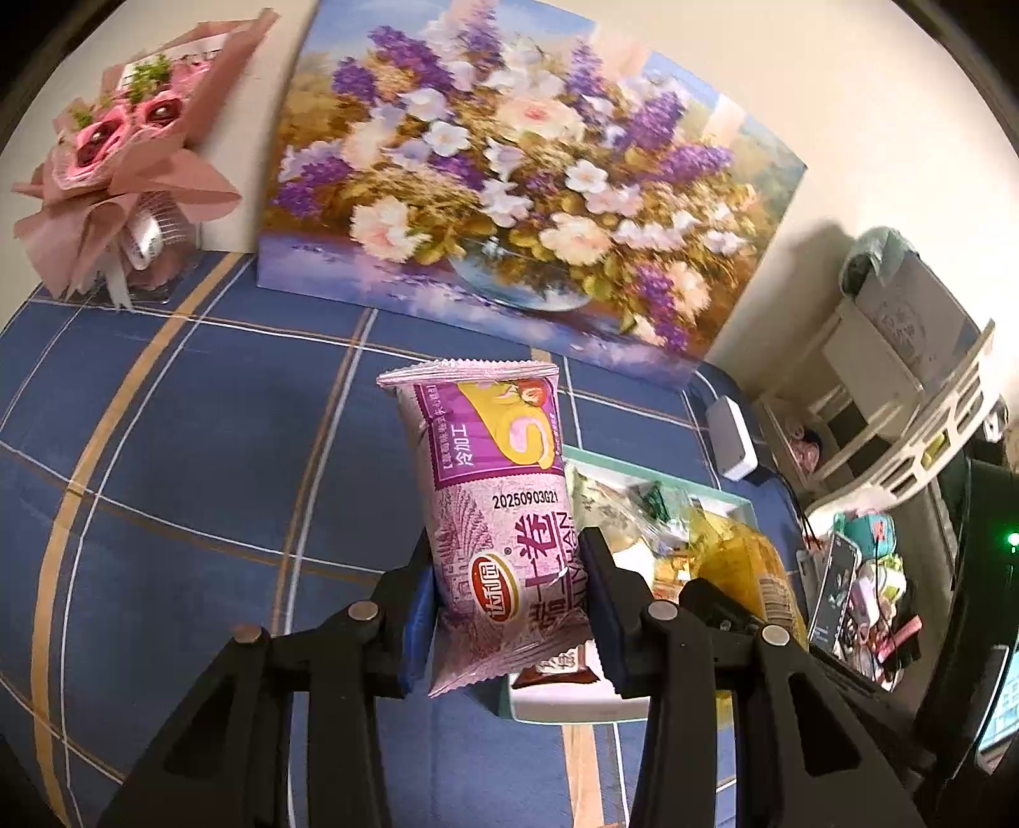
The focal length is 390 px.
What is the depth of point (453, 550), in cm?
9.6
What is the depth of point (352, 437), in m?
0.315
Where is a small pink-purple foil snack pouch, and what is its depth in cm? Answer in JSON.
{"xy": [483, 423], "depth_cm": 10.5}
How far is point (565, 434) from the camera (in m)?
0.404
